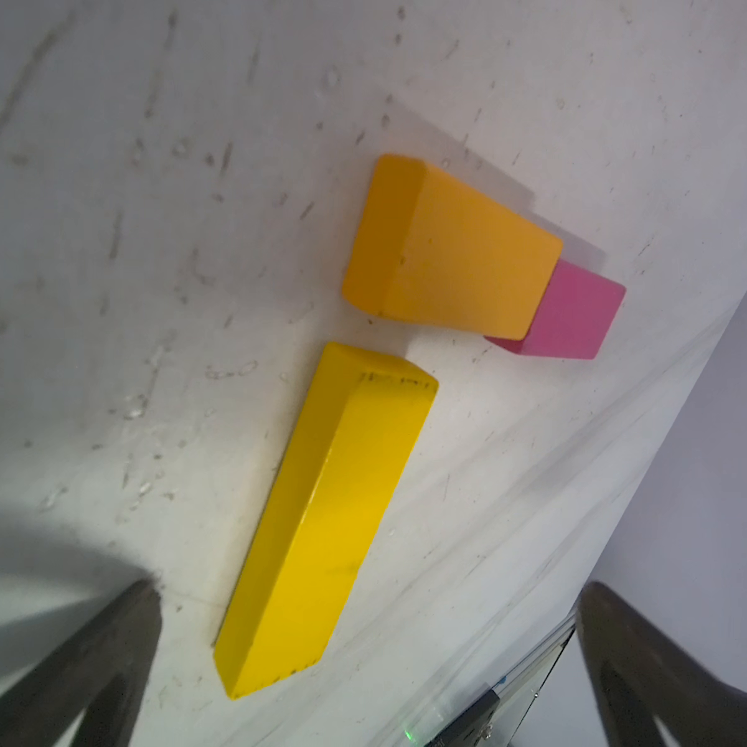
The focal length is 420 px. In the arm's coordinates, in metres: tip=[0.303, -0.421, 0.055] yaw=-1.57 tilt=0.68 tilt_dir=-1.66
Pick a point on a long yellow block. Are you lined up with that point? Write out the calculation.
Long yellow block: pixel (328, 517)
Where the gripper would land if it went straight down: (326, 546)
Error right in the picture ≈ 0.001 m
Error up in the picture ≈ 0.009 m
Picture right, in the arm's axes = (cos(yaw), sin(yaw)) = (cos(-1.57), sin(-1.57)) = (0.001, -1.000)
Picture up, in the arm's axes = (-sin(yaw), cos(yaw)) = (1.000, 0.001)
Move = error right × picture right + error up × picture up = 0.001 × (0.001, -1.000) + 0.009 × (1.000, 0.001) = (0.009, -0.001) m
Goal = tip + move = (0.303, -0.421) + (0.009, -0.001) = (0.312, -0.422) m
Length of the move = √(0.009² + (-0.001)²) = 0.009 m
Lined up (within 0.02 m)? 0.009 < 0.02, so yes
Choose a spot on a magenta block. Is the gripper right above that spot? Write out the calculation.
Magenta block: pixel (571, 310)
Where the gripper would land if it went straight down: (326, 546)
Error right in the picture ≈ 0.095 m
Error up in the picture ≈ 0.038 m
Picture right, in the arm's axes = (cos(yaw), sin(yaw)) = (cos(-1.57), sin(-1.57)) = (0.001, -1.000)
Picture up, in the arm's axes = (-sin(yaw), cos(yaw)) = (1.000, 0.001)
Move = error right × picture right + error up × picture up = 0.095 × (0.001, -1.000) + 0.038 × (1.000, 0.001) = (0.038, -0.095) m
Goal = tip + move = (0.303, -0.421) + (0.038, -0.095) = (0.341, -0.516) m
Length of the move = √(0.038² + (-0.095)²) = 0.102 m
Lined up (within 0.02 m)? 0.102 ≥ 0.02, so no
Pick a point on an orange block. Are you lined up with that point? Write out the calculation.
Orange block: pixel (458, 259)
Where the gripper would land if it went straight down: (326, 546)
Error right in the picture ≈ 0.035 m
Error up in the picture ≈ 0.065 m
Picture right, in the arm's axes = (cos(yaw), sin(yaw)) = (cos(-1.57), sin(-1.57)) = (0.001, -1.000)
Picture up, in the arm's axes = (-sin(yaw), cos(yaw)) = (1.000, 0.001)
Move = error right × picture right + error up × picture up = 0.035 × (0.001, -1.000) + 0.065 × (1.000, 0.001) = (0.065, -0.035) m
Goal = tip + move = (0.303, -0.421) + (0.065, -0.035) = (0.368, -0.456) m
Length of the move = √(0.065² + (-0.035)²) = 0.074 m
Lined up (within 0.02 m)? 0.074 ≥ 0.02, so no
